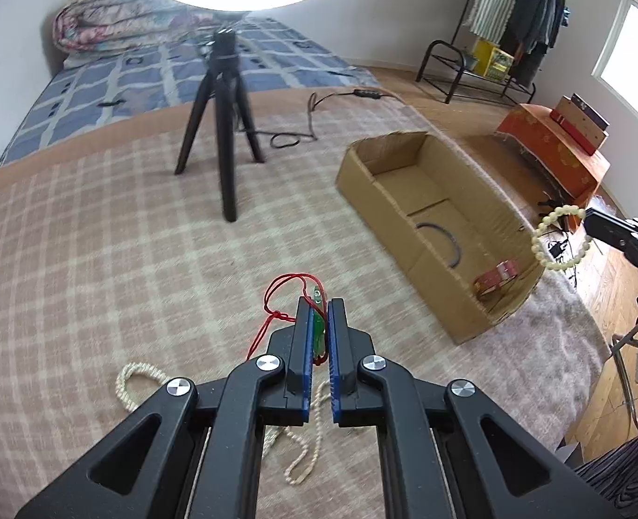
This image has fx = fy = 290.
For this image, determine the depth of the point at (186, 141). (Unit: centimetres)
29.9
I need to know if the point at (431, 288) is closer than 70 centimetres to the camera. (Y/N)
Y
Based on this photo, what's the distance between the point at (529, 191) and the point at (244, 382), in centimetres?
159.5
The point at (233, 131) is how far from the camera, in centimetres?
26.4
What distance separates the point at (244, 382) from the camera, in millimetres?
74
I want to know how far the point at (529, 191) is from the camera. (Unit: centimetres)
116.0
